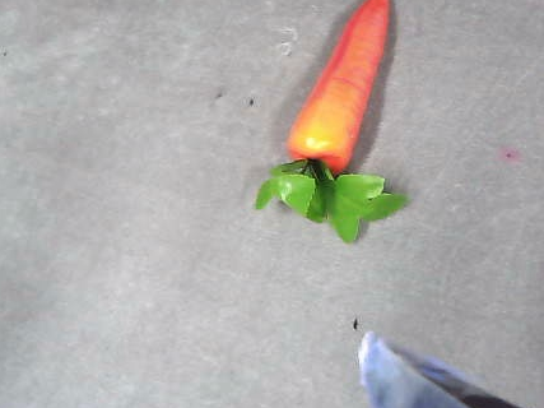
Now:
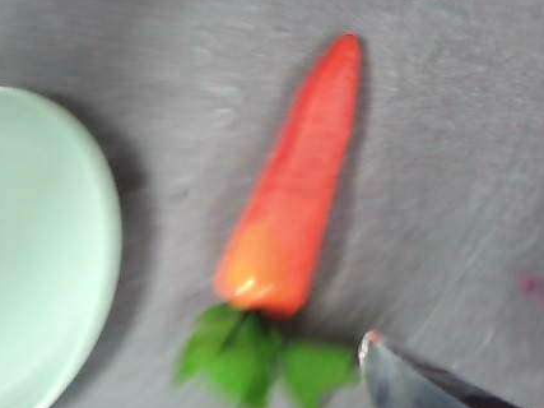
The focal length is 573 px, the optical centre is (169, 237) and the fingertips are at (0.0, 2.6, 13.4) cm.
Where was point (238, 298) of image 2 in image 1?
[303, 151]
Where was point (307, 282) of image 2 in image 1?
[353, 144]
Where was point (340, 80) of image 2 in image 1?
[375, 19]
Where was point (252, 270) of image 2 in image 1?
[313, 133]
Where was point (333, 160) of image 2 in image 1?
[370, 68]
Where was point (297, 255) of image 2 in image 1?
[346, 124]
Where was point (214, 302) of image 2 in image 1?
[281, 164]
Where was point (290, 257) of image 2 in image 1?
[341, 125]
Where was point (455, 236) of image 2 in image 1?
[456, 125]
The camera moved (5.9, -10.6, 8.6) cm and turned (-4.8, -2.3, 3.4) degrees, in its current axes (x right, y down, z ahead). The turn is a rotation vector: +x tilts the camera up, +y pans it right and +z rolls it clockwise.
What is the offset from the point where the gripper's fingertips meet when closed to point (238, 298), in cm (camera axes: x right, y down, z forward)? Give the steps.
In image 1: (303, 151)
Lens distortion: small
Without the rotation = (303, 151) rotated by (4.8, 2.3, -3.4) degrees = (323, 91)
Shift in y = 91 − 298 = -207 px
Pixels from centre = 91 − 237 = -146 px
Depth = (focal length × move down − pixels from centre × move ahead) ÷ shift = (573 × (-10.6) − (-146) × 8.6) ÷ (-207) = (-6073.8 − (-1255.6)) ÷ (-207) = -4818.2 ÷ (-207) = 23.3 cm
Right of the camera = (x − centre x) × depth ÷ focal length = (238 − 169) × 23.3 ÷ 573 = 2.8 cm
Down from the camera = (y − centre y) × depth ÷ focal length = (298 − 237) × 23.3 ÷ 573 = 2.5 cm
Offset = (right, down, depth) − fingertips = (2.8, 2.5, 23.3) − (0.0, 2.6, 13.4) = (2.8, -0.1, 9.9) cm
Is that point where the fingertips would close? no
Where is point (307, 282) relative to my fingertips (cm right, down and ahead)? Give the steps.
In image 1: (353, 144)
Lens distortion: small
Without the rotation = (353, 144) rotated by (4.8, 2.3, -3.4) degrees = (375, 80)
Shift in y = 80 − 282 = -202 px
Pixels from centre = 80 − 237 = -157 px
Depth = (focal length × move down − pixels from centre × move ahead) ÷ shift = (573 × (-10.6) − (-157) × 8.6) ÷ (-202) = (-6073.8 − (-1350.2)) ÷ (-202) = -4723.6 ÷ (-202) = 23.4 cm
Right of the camera = (x − centre x) × depth ÷ focal length = (307 − 169) × 23.4 ÷ 573 = 5.6 cm
Down from the camera = (y − centre y) × depth ÷ focal length = (282 − 237) × 23.4 ÷ 573 = 1.8 cm
Offset = (right, down, depth) − fingertips = (5.6, 1.8, 23.4) − (0.0, 2.6, 13.4) = (5.6, -0.8, 10.0) cm
Is that point where the fingertips would close? no
